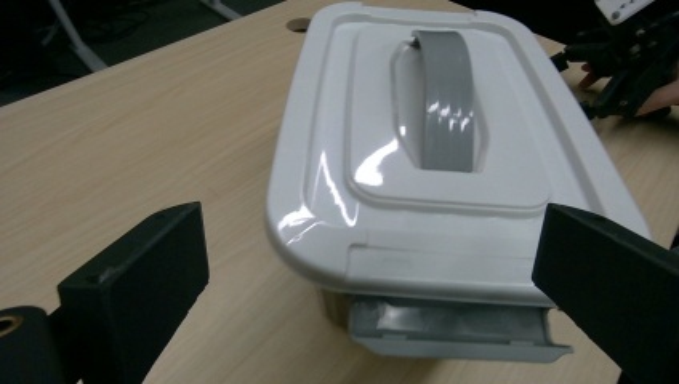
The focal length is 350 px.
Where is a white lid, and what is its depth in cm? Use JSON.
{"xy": [389, 228], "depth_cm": 14.8}
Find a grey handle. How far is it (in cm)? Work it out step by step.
Position in the image: (449, 85)
Edge pixels: (427, 102), (472, 99)
Size in pixels = √((472 - 427)² + (102 - 99)²) = 45 px
True size ≈ 2.5 cm
Distance = focal length × true size / size in pixels = 350 × 2.5 / 45 = 19.4 cm
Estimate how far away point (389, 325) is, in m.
0.146
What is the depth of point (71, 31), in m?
1.669
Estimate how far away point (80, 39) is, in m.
1.709
